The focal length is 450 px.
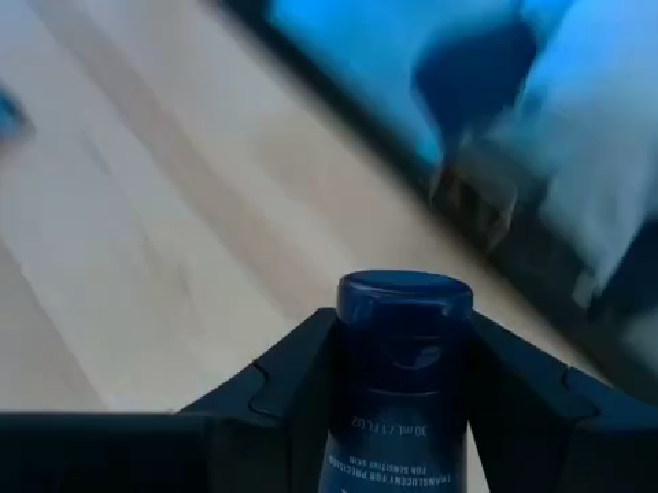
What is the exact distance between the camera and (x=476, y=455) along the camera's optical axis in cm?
19.6

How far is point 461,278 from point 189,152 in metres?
0.171

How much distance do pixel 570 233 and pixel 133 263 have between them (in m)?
0.218

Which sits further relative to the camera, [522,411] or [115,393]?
[115,393]

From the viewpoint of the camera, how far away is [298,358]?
7.7cm

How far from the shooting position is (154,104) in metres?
0.279

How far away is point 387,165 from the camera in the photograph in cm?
25.5

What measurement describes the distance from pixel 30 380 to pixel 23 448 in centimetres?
22.9

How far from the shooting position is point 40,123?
27.9 centimetres

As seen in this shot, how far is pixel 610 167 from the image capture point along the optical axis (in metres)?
0.187

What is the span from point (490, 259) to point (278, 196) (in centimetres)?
12.0

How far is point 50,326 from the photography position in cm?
23.4

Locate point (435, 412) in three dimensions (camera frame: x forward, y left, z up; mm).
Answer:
(83, -20, -32)

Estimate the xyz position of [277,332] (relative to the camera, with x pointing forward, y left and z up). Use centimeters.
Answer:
(22.5, 2.6, -4.3)

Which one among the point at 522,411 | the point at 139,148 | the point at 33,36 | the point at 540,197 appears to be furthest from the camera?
the point at 33,36

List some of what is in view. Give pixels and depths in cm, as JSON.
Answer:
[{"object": "dark navy mini tube", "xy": [402, 411], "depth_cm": 8.2}]

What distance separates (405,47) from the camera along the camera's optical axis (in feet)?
0.925

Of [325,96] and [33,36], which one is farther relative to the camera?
[33,36]
